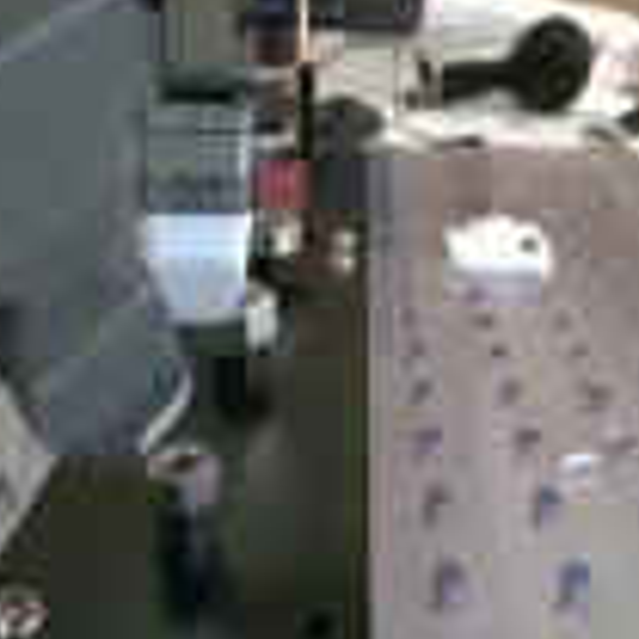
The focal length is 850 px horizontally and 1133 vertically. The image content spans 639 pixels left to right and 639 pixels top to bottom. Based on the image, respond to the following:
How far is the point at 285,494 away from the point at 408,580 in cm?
2.9

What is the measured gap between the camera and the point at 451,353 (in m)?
0.26

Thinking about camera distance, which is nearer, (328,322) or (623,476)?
(623,476)

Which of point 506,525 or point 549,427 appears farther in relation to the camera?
point 549,427

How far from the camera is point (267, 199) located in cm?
34.3

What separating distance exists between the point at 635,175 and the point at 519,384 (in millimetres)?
282

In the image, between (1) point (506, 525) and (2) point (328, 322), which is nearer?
(1) point (506, 525)

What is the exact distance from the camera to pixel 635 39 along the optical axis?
1.22m

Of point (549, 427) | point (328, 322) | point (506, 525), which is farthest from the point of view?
point (328, 322)

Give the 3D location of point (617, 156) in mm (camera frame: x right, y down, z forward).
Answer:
(188, -77, 520)

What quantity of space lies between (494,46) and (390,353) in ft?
3.37

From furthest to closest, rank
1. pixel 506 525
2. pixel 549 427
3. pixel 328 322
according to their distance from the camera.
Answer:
1. pixel 328 322
2. pixel 549 427
3. pixel 506 525

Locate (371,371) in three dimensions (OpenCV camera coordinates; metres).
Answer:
(0.015, 0.011, 0.247)

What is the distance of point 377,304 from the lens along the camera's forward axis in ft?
0.97

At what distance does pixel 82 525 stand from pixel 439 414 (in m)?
0.10

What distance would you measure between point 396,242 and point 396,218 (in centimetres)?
3.8

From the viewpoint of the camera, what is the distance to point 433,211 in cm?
39.7

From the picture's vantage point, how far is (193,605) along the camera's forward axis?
0.487 feet

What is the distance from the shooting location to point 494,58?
1.21 m

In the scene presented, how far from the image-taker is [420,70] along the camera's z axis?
1.23 m

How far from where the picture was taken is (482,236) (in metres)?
0.34

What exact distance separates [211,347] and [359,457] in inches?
2.06

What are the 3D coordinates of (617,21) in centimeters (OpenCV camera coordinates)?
(45.0, -33.9, 123.5)
